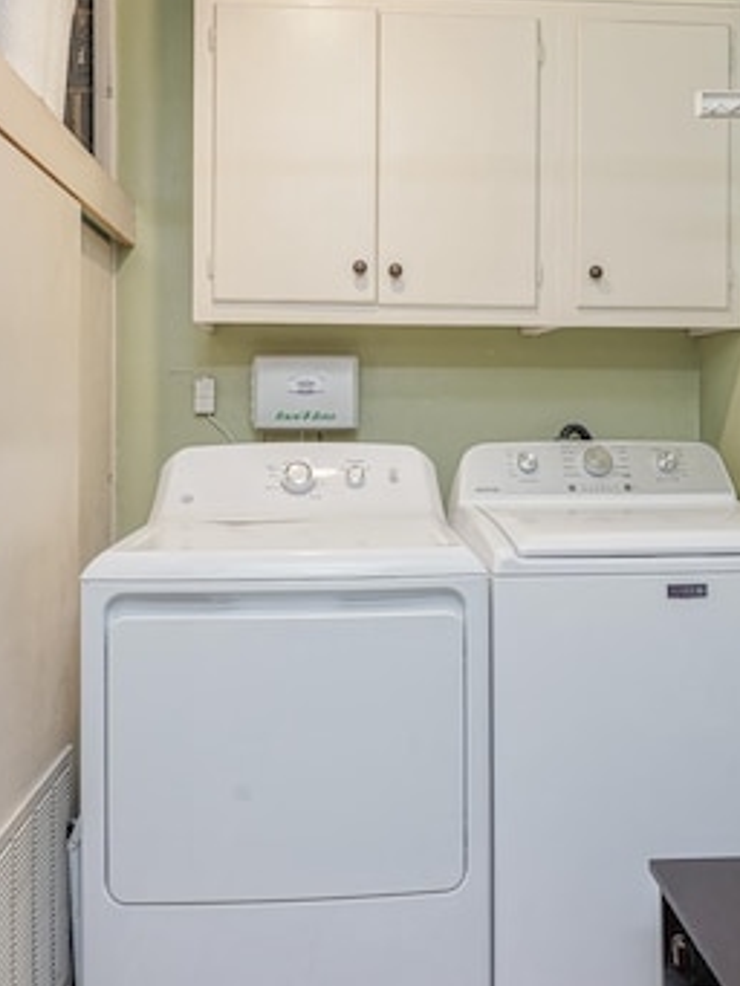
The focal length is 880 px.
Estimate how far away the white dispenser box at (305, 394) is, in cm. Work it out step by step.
Edges: (251, 393), (359, 393)
Physical span ≈ 29.6 cm
Apparent span = 359 - 251 = 108 px
Distance from the camera = focal length · physical span / apparent span = 880 · 29.6 / 108 = 241.2 cm
